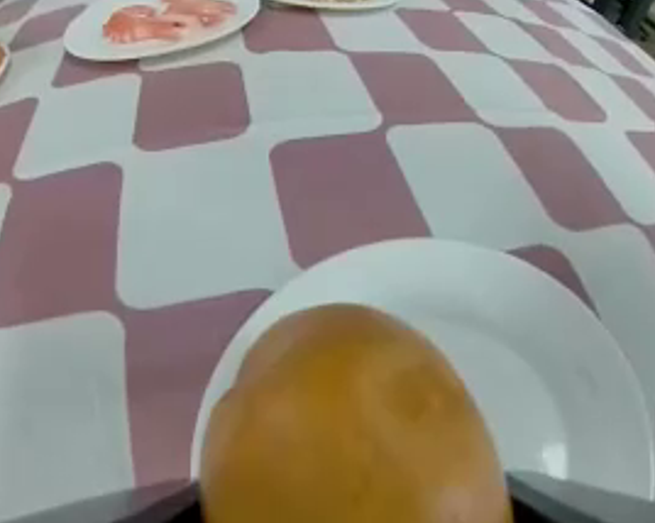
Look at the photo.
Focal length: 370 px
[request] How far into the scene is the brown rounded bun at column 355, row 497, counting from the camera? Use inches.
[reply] Close to 2.5 in.
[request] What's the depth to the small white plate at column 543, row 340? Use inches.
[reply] Maybe 5.0 in.
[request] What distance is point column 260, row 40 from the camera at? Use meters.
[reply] Roughly 0.248 m from the viewpoint.
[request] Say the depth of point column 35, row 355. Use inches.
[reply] 4.7 in from the camera.
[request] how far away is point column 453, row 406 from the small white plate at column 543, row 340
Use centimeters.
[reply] Estimated: 7.1 cm.
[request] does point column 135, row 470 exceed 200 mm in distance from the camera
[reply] nope
